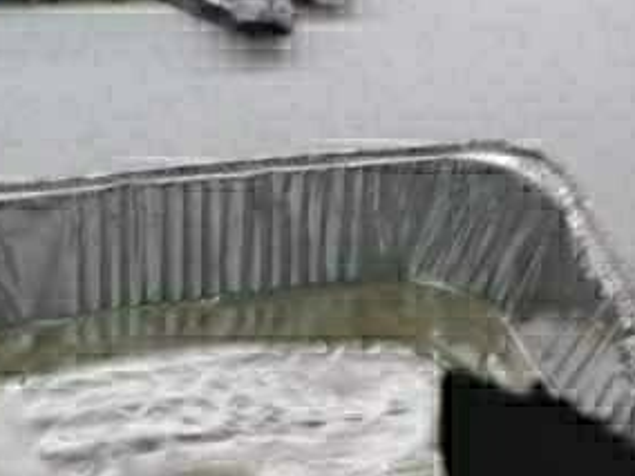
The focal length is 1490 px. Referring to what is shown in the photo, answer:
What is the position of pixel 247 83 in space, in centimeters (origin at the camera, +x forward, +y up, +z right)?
(74.4, 7.6, -3.5)

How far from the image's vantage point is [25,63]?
2.378 feet

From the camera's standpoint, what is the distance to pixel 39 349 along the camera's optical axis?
595 millimetres

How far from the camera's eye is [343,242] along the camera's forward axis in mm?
645

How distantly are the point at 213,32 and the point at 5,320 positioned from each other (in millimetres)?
231

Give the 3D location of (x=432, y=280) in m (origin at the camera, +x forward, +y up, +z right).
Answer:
(0.665, -0.019, 0.051)

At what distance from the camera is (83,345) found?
0.601 metres

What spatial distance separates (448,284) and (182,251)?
0.404 feet

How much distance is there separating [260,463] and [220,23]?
28.6 centimetres

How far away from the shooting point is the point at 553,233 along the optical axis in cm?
63.1

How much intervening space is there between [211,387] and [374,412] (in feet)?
0.220

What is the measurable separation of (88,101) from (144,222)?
12.4cm

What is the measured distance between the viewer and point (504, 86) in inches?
30.79

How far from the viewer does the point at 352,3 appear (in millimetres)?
812

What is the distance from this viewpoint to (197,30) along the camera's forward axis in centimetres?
77.0

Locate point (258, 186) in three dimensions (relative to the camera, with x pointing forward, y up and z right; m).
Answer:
(0.619, 0.021, -0.025)

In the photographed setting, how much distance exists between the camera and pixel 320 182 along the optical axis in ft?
2.060

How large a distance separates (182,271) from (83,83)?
0.467ft
